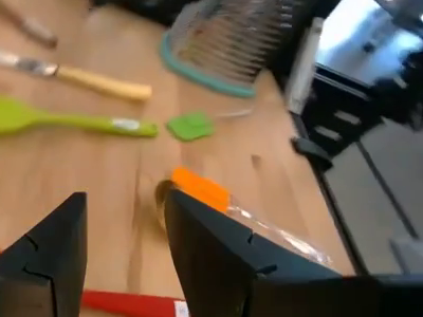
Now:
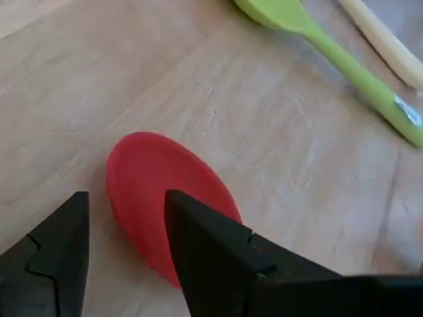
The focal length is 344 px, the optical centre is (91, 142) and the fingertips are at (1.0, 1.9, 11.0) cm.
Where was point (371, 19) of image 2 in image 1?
[87, 78]
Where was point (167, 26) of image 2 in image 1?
out of view
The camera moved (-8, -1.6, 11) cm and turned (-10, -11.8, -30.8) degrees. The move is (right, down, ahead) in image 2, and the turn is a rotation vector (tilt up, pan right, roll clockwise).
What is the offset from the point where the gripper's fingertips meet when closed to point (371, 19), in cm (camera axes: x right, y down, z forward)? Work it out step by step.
Match in image 1: (87, 78)
Lens distortion: small
Without the rotation = (87, 78) rotated by (10, 11.8, 30.8) degrees = (210, 40)
Shift in x = 210 - 371 = -161 px
Pixels from centre = 210 - 91 = 119 px
Depth = (focal length · move right - pixels from centre · move ahead) / shift = (344 · (-8) - 119 · 11) / (-161) = (-2752 - 1309) / (-161) = -4061 / (-161) = 25.2 cm
Right of the camera ≈ 20.9 cm
Down from the camera ≈ -9.2 cm
Offset = (right, down, depth) - fingertips = (20.9, -9.2, 25.2) - (1.0, 1.9, 11.0) = (19.9, -11.1, 14.2) cm
If I closed now, would that point be between the fingertips? no
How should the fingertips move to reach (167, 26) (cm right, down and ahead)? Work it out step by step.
Match in image 1: out of view, so can't triangulate
Depth ≈ 15.8 cm
Right of the camera = (x - centre x) · depth / focal length = (167 - 91) · 15.8 / 344 = 3.5 cm
Down from the camera = (y - centre y) · depth / focal length = (26 - 142) · 15.8 / 344 = -5.3 cm
Offset = (right, down, depth) - fingertips = (3.5, -5.3, 15.8) - (1.0, 1.9, 11.0) = (2.5, -7.2, 4.8) cm
If I closed now, would that point be between the fingertips? no
